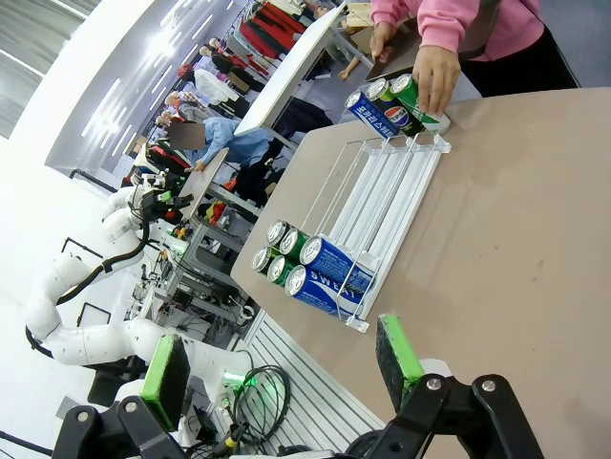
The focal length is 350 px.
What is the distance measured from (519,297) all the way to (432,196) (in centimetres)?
26.2

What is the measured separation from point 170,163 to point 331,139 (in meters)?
3.21

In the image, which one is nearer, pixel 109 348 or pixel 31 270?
pixel 109 348

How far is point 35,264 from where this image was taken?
9.896 ft

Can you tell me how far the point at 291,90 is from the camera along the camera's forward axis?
2162 mm

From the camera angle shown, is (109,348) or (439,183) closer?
(439,183)

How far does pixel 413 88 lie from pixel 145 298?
8.671 ft

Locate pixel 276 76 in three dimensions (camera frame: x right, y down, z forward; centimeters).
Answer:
(-23.0, -125.4, 250.2)

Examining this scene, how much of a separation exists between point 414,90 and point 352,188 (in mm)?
291

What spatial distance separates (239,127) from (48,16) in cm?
321.8

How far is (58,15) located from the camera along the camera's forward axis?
2.81m

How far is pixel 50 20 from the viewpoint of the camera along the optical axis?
2771 mm

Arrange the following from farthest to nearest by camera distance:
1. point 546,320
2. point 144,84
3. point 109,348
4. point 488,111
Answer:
point 144,84
point 109,348
point 488,111
point 546,320

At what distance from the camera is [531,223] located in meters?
0.41

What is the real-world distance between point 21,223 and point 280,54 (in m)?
3.68

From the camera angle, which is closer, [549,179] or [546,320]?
[546,320]

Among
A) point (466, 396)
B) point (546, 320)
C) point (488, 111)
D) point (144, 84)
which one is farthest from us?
point (144, 84)

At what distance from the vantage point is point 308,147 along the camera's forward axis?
116.0 centimetres

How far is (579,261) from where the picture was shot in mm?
325

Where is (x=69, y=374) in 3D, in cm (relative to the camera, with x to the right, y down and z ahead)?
(-259.7, 150.1, 297.2)

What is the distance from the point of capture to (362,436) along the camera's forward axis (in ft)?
2.02

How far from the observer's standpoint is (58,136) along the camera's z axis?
129.14 inches

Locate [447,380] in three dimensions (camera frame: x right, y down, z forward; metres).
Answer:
(0.045, 0.046, 0.099)
